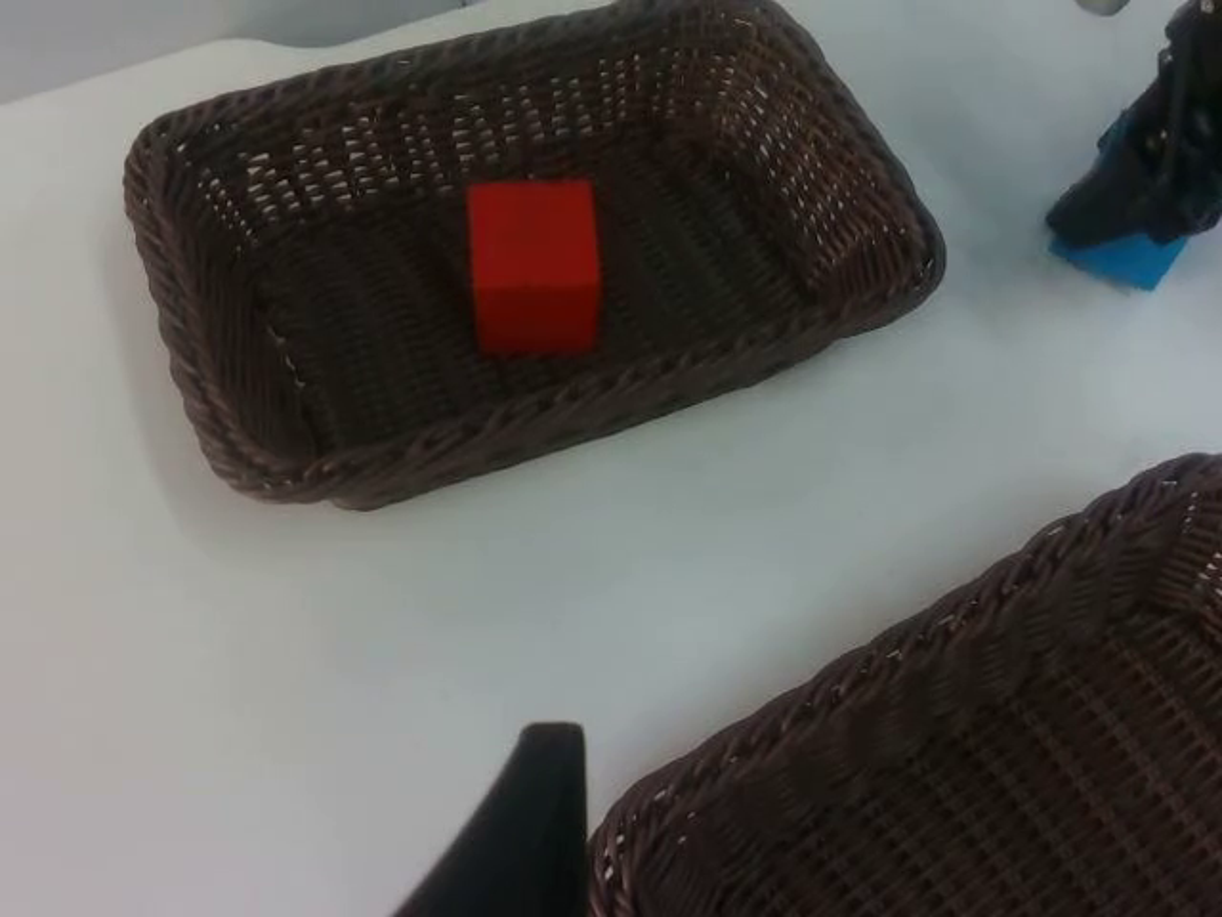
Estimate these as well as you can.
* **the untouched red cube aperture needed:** 4.8 cm
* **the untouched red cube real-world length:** 6.9 cm
